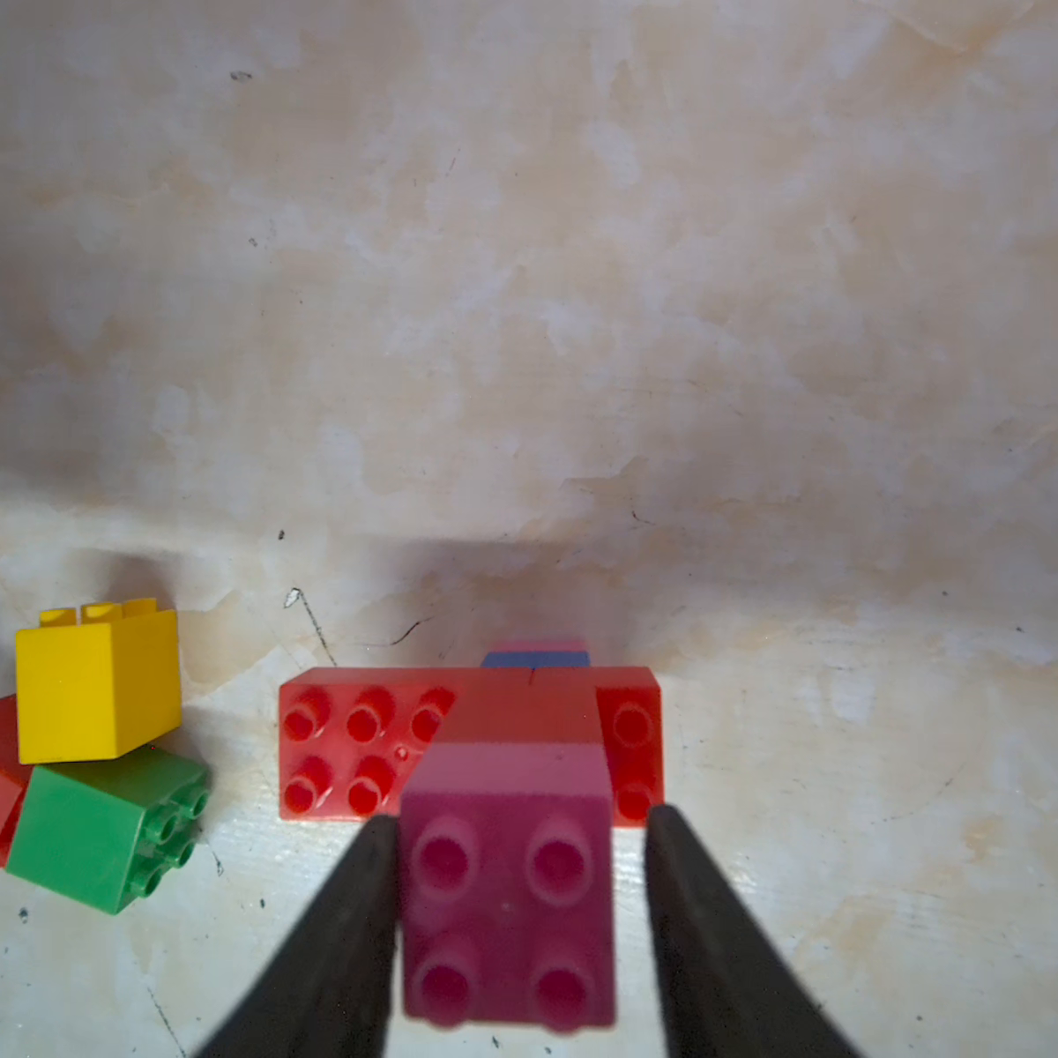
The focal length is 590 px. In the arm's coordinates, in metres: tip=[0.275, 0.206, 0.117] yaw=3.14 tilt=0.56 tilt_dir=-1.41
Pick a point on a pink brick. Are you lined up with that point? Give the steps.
Pink brick: pixel (504, 806)
Spot straight below the gripper: (525, 847)
Offset right in the image ≈ -0.002 m
Offset up in the image ≈ 0.010 m
Image right, in the arm's axes = (cos(yaw), sin(yaw)) = (cos(3.14), sin(3.14)) = (-1.000, 0.002)
Image up, in the arm's axes = (-sin(yaw), cos(yaw)) = (-0.002, -1.000)
Move = offset right · image right + offset up · image up = -0.002 · (-1.000, 0.002) + 0.010 · (-0.002, -1.000) = (0.002, -0.010) m
New position = tip + move = (0.275, 0.206) + (0.002, -0.010) = (0.277, 0.196) m
Distance to move = √(0.002² + (-0.010)²) = 0.010 m
Lined up (within 0.02 m)? 0.010 < 0.02, so yes
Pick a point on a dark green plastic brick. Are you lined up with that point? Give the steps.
Dark green plastic brick: pixel (105, 835)
Spot straight below the gripper: (525, 847)
Offset right in the image ≈ -0.134 m
Offset up in the image ≈ -0.034 m, after correcting for the viewing angle (in raw pixels, the point is above the landing spot)
Image right, in the arm's axes = (cos(yaw), sin(yaw)) = (cos(3.14), sin(3.14)) = (-1.000, 0.002)
Image up, in the arm's axes = (-sin(yaw), cos(yaw)) = (-0.002, -1.000)
Move = offset right · image right + offset up · image up = -0.134 · (-1.000, 0.002) + (-0.034) · (-0.002, -1.000) = (0.134, 0.034) m
New position = tip + move = (0.275, 0.206) + (0.134, 0.034) = (0.409, 0.240) m
Distance to move = √(0.134² + 0.034²) = 0.138 m
Lined up (within 0.02 m)? 0.138 ≥ 0.02, so no
